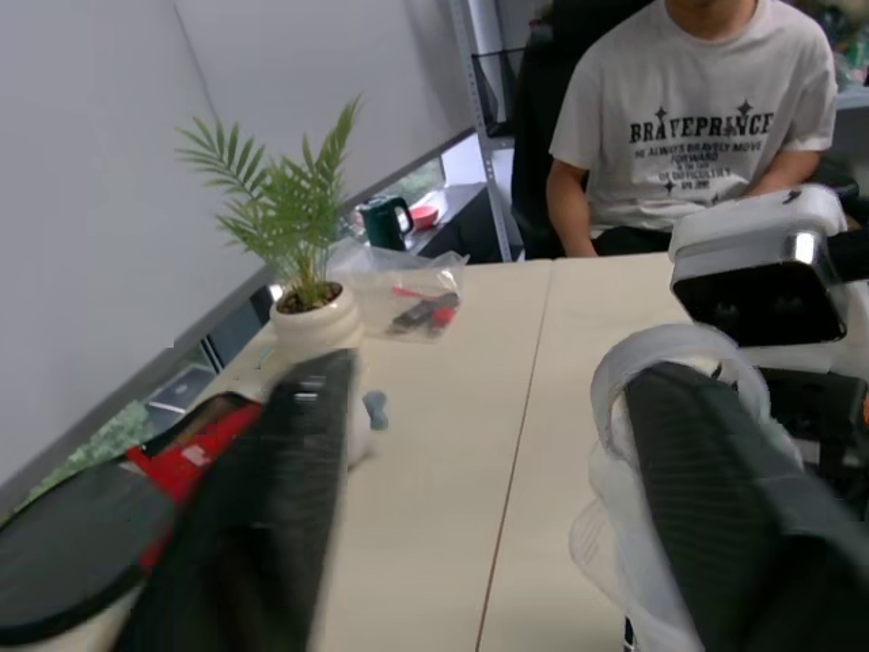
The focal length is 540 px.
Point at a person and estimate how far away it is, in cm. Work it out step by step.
Location: (691, 121)
Edges: (557, 128), (833, 128)
Size in the image = 833 - 557 = 276 px
Physical size ~ 51.7 cm
Depth = focal length * physical size / size in the image = 540 * 51.7 / 276 = 101.2 cm
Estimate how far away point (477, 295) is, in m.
0.69
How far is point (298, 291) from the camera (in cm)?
59.1
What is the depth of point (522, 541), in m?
0.37
